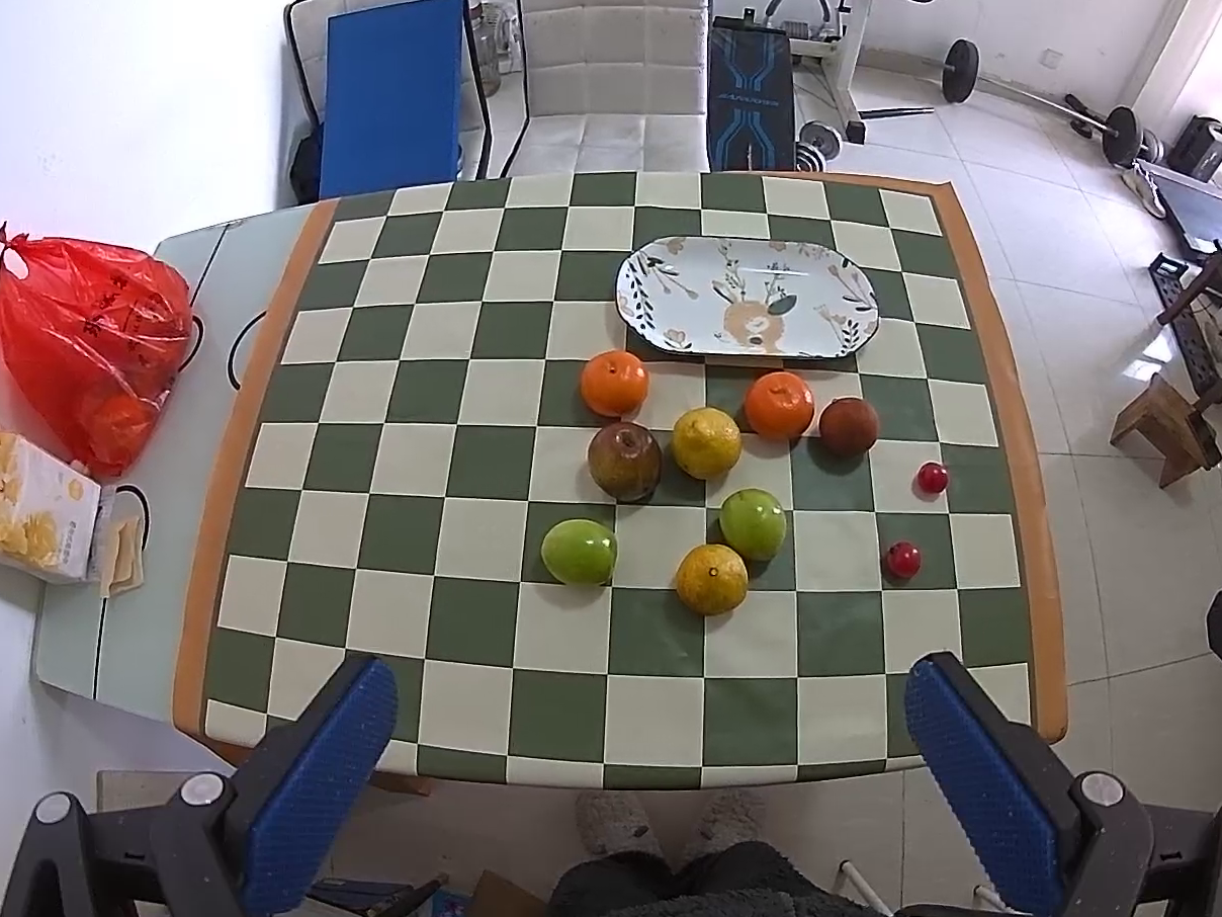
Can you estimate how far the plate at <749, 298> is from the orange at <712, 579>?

I get 31.7 cm.

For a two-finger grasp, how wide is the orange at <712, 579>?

roughly 5.9 cm

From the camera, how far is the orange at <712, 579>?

47.6 cm.

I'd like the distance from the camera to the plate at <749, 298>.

Depth: 63.5 cm.

